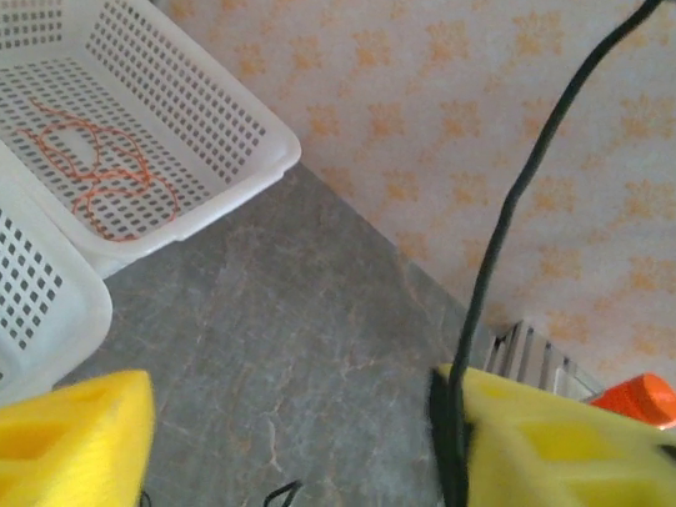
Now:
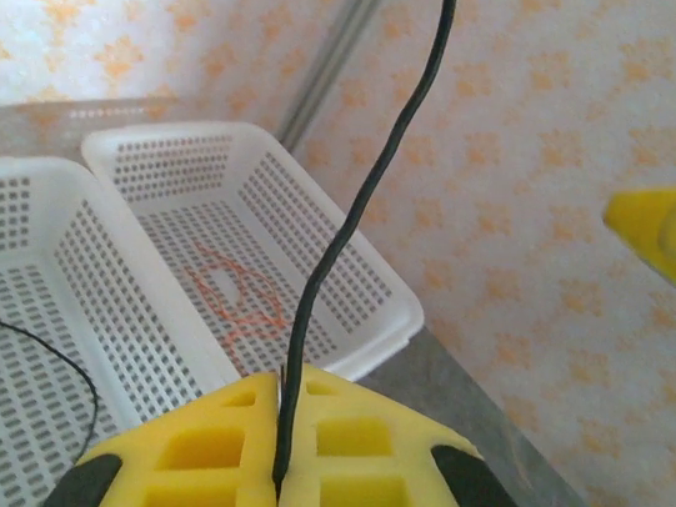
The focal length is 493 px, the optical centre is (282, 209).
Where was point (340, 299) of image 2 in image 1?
[214, 147]
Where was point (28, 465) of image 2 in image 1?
out of view
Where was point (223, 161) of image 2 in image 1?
[56, 6]
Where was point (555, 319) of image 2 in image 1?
[438, 146]
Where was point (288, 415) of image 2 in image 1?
on the gripper
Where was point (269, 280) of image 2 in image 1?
[132, 137]
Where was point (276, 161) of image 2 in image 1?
[122, 0]
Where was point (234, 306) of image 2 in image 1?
[90, 167]
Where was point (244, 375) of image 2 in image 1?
[107, 236]
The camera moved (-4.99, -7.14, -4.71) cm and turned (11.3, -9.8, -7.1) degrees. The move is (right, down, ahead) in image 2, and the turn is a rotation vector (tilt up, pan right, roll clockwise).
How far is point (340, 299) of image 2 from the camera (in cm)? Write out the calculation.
Match in image 1: (214, 147)
Lens distortion: small
Without the rotation = (214, 147) rotated by (-11.3, 9.8, 7.1) degrees = (301, 242)
Disparity in y = 242 − 299 = -57 px
Pixels from centre = 242 − 209 = 33 px
Depth = (focal length × move down − pixels from centre × move ahead) / disparity = (493 × (-7.14) − 33 × (-4.71)) / (-57) = (-3520.02 − (-155.43)) / (-57) = -3364.59 / (-57) = 59.0 cm
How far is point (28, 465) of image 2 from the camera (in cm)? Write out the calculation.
Match in image 1: out of view, so can't triangulate
Estimated depth ≈ 36.5 cm
